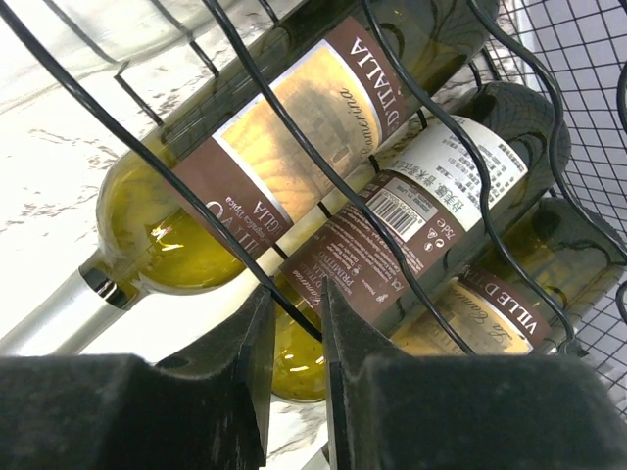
how far away is the spot at pixel (250, 396) from the spot at pixel (262, 333)
Use meters. About 0.020 m.
Could you estimate how far the spot at pixel (34, 149) is from the camera (meters)? About 0.200 m.
What's the distance from my viewpoint to the spot at pixel (259, 206) (meters)? About 0.155 m.
How far off is the spot at pixel (262, 333) from whoever took this picture (meters)? About 0.092 m.
Taking 0.26 m as the threshold, is the spot at pixel (334, 295) beyond it from the camera? True or false? False.
